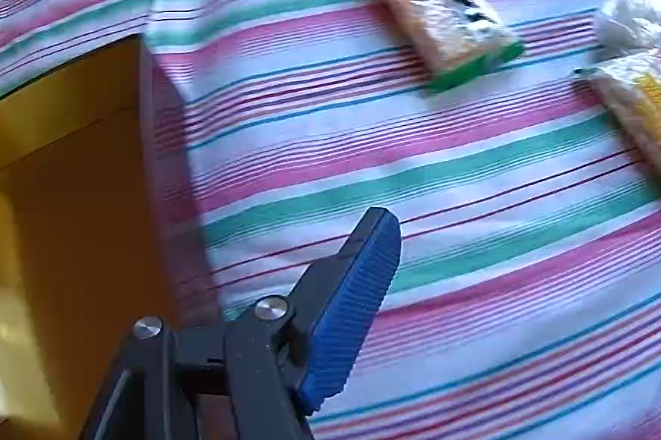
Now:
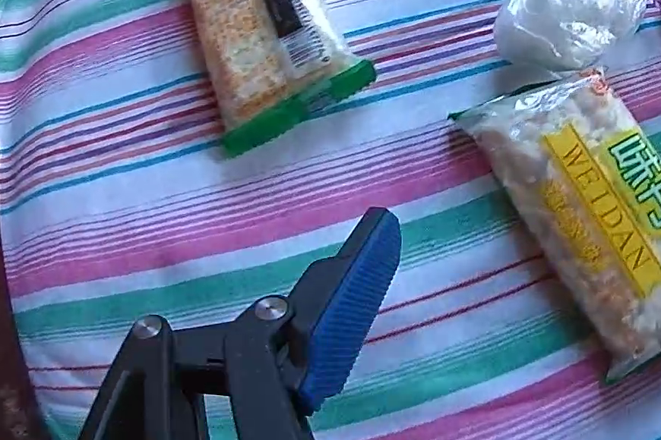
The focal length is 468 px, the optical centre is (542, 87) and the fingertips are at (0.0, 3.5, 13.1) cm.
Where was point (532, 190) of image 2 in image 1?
[629, 107]
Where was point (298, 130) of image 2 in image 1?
[478, 80]
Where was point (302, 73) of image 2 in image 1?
[488, 43]
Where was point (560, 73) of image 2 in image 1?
[634, 50]
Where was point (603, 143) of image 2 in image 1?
out of view
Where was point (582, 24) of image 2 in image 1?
[646, 20]
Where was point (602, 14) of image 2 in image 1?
[656, 16]
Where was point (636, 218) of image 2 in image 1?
out of view
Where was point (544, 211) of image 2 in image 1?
[637, 117]
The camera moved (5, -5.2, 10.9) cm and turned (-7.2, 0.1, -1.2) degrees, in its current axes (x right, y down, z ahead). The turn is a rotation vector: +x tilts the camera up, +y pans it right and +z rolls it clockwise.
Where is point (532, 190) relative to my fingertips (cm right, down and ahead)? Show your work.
Same point in image 1: (629, 107)
Lens distortion: small
Without the rotation = (629, 107) rotated by (7.2, -0.1, 1.2) degrees = (629, 50)
Disparity in y = 50 − 190 = -140 px
Pixels from centre = 50 − 87 = -37 px
Depth = (focal length × move down − pixels from centre × move ahead) / disparity = (468 × (-5.2) − (-37) × 10.9) / (-140) = (-2433.6 − (-403.3)) / (-140) = -2030.3 / (-140) = 14.5 cm
Right of the camera = (x − centre x) × depth / focal length = (532 − 542) × 14.5 / 468 = -0.3 cm
Down from the camera = (y − centre y) × depth / focal length = (190 − 87) × 14.5 / 468 = 3.2 cm
Offset = (right, down, depth) − fingertips = (-0.3, 3.2, 14.5) − (0.0, 3.5, 13.1) = (-0.3, -0.3, 1.4) cm
Is that point where the fingertips would close? maybe
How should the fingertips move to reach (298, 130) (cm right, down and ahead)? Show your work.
Same point in image 1: (478, 80)
Lens distortion: too large to triangulate
Estimated depth ≈ 14.7 cm
Right of the camera ≈ -8.5 cm
Down from the camera ≈ 1.5 cm
Offset = (right, down, depth) − fingertips = (-8.5, 1.5, 14.7) − (0.0, 3.5, 13.1) = (-8.5, -2.0, 1.6) cm
Is that point where the fingertips would close? no
